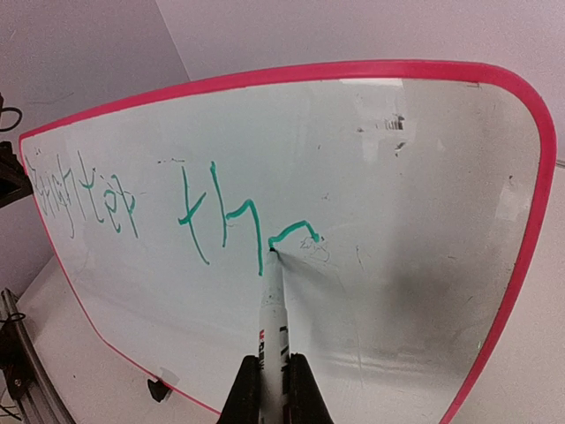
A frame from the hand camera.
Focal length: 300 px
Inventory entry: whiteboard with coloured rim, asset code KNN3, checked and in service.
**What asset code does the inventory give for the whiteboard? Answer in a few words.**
Asset code KNN3

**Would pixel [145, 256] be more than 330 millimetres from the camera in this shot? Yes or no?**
No.

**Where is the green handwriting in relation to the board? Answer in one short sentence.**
The green handwriting is on the white surface of the board.

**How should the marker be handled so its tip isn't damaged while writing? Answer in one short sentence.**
Grip it firmly by the barrel and press the tip only lightly against the board.

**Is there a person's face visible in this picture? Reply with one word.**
No

